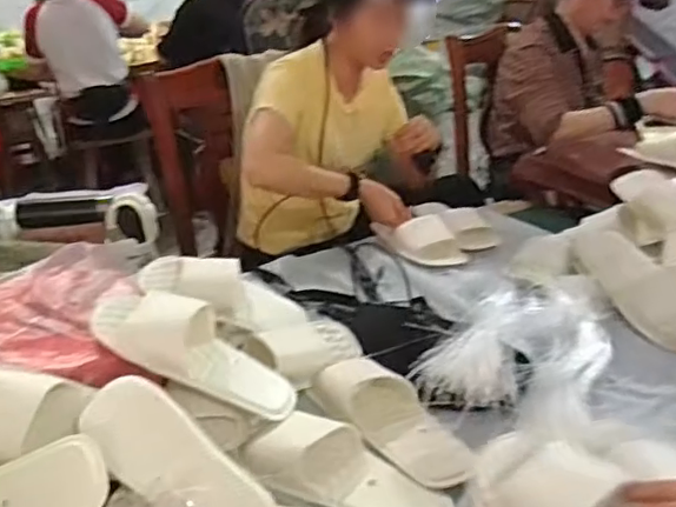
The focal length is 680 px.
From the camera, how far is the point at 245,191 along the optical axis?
1430 millimetres

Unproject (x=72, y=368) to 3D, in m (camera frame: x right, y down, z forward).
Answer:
(-0.307, 0.134, 0.763)

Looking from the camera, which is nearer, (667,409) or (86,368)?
(86,368)

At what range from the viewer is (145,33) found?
8.981ft

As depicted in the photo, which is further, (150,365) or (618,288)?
(618,288)

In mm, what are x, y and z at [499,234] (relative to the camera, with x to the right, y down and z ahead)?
(286, -34, 1242)

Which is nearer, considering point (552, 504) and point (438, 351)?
point (552, 504)

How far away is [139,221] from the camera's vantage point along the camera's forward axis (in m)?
1.305

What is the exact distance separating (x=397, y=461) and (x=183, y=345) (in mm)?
278

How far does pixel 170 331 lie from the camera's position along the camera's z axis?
78.7 cm

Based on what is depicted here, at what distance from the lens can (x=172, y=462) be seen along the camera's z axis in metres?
0.668

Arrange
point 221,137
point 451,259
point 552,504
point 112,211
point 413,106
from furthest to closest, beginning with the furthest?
point 413,106
point 221,137
point 112,211
point 451,259
point 552,504

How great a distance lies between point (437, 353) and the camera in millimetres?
848

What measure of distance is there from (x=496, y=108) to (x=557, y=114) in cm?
23.5

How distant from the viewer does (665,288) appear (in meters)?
0.996

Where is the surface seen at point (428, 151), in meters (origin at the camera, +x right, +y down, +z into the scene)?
(0.175, -0.201, 1.345)

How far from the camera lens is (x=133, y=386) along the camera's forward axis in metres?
0.709

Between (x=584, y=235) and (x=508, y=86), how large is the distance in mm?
626

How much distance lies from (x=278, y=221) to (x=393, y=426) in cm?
60.3

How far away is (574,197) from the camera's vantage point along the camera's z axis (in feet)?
4.372

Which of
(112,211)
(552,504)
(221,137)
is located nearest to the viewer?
(552,504)

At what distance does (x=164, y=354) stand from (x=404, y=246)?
0.558 metres

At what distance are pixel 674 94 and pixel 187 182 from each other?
1075 millimetres
